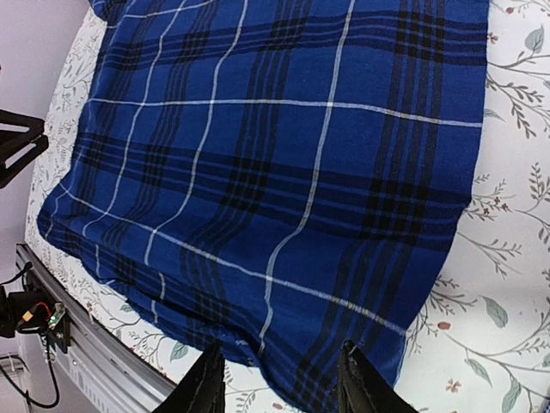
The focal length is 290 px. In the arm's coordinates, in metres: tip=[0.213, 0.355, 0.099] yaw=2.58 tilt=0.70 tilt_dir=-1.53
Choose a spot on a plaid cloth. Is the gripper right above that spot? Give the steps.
Plaid cloth: at (266, 187)
Where the gripper would land: (331, 311)
Error right in the picture ≈ -0.049 m
Error up in the picture ≈ 0.076 m
Picture right, in the arm's axes = (cos(yaw), sin(yaw)) = (cos(2.58), sin(2.58)) = (-0.846, 0.533)
Picture up, in the arm's axes = (-sin(yaw), cos(yaw)) = (-0.533, -0.846)
Move = error right * picture right + error up * picture up = -0.049 * (-0.846, 0.533) + 0.076 * (-0.533, -0.846) = (0.001, -0.090) m
Goal = tip + move = (0.213, 0.355) + (0.001, -0.090) = (0.214, 0.265) m
Length of the move = sqrt(0.001^2 + (-0.090)^2) = 0.090 m
Lined up (within 0.02 m)? 0.090 >= 0.02, so no
